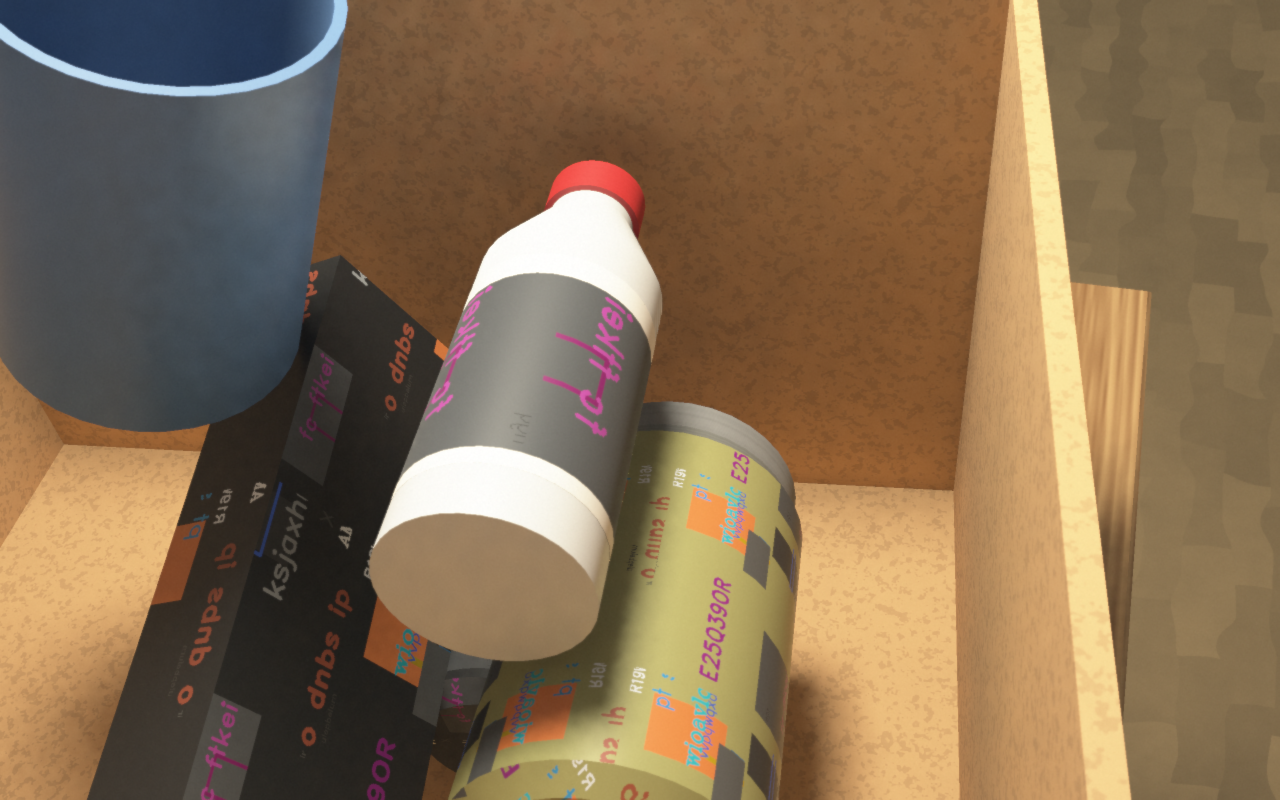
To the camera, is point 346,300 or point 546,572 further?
point 346,300

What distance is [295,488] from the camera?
36.9 centimetres

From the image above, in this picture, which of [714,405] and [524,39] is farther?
[714,405]

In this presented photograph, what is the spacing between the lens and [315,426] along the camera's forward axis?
38.1cm

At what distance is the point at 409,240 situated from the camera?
1.547ft

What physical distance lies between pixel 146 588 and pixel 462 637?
0.261m

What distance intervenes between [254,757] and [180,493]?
0.247m

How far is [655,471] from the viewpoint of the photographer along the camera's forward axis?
37.5 centimetres

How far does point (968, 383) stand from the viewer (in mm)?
467

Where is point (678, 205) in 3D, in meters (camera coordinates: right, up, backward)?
(0.013, 0.065, -0.443)

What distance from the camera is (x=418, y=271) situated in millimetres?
482

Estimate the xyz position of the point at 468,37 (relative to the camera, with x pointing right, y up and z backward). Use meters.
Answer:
(-0.053, 0.112, -0.409)

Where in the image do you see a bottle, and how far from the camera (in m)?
[529,433], 0.302 m

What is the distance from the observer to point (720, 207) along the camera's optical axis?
0.441 metres

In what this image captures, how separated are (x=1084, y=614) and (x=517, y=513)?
0.395 ft

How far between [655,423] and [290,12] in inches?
6.06

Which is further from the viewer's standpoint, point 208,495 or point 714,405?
point 714,405

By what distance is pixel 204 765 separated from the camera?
32.5 cm
